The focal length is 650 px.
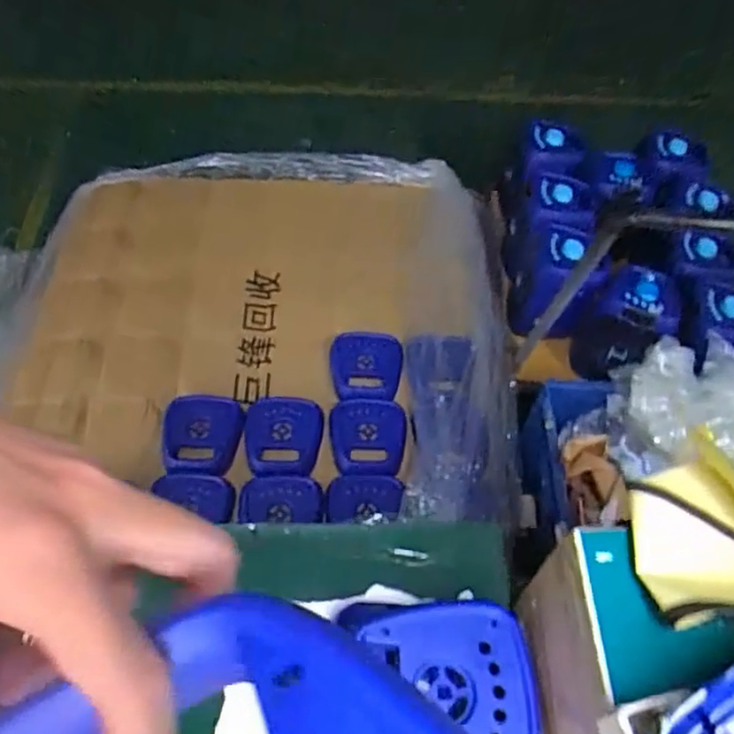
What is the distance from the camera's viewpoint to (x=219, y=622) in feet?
0.56

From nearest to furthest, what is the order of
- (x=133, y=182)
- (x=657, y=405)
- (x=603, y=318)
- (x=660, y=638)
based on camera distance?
(x=660, y=638), (x=657, y=405), (x=603, y=318), (x=133, y=182)

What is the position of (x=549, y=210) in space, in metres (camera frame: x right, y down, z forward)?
(0.501, -0.430, 1.790)

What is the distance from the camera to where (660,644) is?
0.45 meters

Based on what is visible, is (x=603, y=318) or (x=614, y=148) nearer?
(x=603, y=318)

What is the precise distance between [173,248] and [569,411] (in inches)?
47.70

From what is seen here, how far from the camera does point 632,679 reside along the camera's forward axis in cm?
44.3

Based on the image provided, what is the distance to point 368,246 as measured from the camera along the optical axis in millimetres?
1973

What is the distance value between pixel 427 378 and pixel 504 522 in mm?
366

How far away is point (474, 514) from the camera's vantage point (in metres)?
1.37

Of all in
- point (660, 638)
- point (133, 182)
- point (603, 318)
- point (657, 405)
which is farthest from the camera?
point (133, 182)

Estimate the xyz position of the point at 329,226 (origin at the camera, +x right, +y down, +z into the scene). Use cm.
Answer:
(-11.5, -42.9, 199.8)

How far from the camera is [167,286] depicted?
1.86 meters

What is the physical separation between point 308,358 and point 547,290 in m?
0.62

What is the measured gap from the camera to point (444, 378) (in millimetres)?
1520

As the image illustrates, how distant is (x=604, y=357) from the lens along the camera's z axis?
1.55m

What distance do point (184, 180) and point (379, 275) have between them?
25.25 inches

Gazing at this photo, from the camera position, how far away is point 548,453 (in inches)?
52.55

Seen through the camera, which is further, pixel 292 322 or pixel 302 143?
pixel 302 143

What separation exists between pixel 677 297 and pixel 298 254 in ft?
3.45

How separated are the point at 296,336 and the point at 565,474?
2.352 feet

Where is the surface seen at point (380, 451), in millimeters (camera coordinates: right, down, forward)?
(30, 183, 1417)

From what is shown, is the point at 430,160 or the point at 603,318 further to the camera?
the point at 430,160
